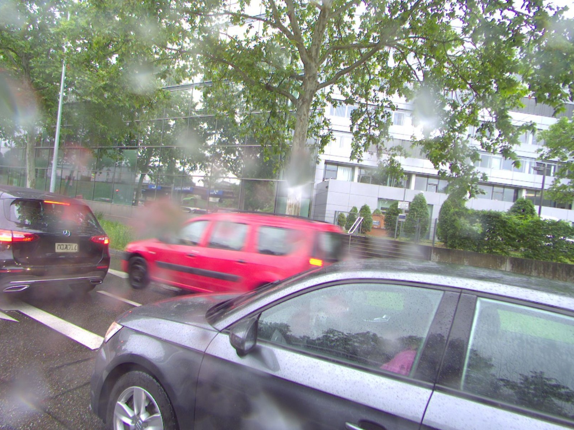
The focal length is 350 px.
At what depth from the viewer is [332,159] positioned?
1738 inches

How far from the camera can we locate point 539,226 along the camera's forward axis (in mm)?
15078

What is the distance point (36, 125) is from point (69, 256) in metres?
15.6

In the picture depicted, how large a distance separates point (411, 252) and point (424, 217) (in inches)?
138

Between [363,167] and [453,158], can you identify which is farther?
[363,167]

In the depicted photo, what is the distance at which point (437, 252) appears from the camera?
16384 millimetres

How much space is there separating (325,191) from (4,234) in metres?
35.9

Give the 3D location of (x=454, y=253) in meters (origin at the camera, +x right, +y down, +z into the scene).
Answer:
(7.39, 1.67, 16.05)

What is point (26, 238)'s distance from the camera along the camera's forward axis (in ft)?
13.8

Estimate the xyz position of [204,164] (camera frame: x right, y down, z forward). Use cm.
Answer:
(-851, -498, 3621)

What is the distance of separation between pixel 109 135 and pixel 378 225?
2397cm

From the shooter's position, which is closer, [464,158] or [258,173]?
[464,158]

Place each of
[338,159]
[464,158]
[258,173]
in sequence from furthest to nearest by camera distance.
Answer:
[338,159] > [258,173] > [464,158]

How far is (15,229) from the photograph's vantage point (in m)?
4.27

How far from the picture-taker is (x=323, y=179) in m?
44.1

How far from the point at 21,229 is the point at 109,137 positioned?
13.6 metres

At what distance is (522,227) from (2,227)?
690 inches

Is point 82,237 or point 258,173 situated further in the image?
point 258,173

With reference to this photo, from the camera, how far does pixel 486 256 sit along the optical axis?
15.5 metres

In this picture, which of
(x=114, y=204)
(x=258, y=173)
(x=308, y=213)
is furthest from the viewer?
(x=258, y=173)

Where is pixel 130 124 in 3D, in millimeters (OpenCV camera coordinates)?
(-9155, -5094, 20389)

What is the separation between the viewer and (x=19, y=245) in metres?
4.32

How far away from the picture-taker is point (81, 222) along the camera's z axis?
489cm
